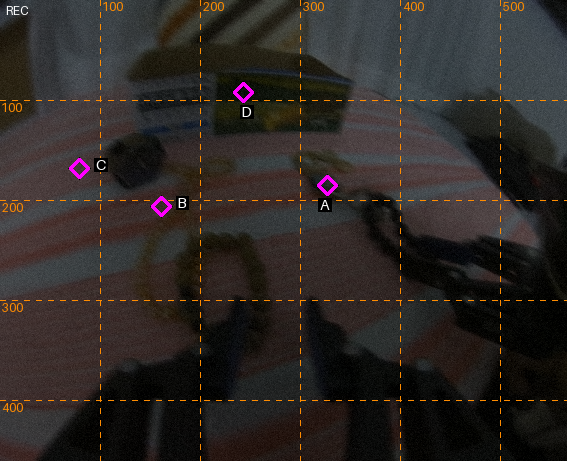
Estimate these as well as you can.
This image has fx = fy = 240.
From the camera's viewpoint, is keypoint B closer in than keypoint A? Yes
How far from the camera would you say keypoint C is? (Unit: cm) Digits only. 18.5
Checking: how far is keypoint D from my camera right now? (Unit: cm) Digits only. 22.6
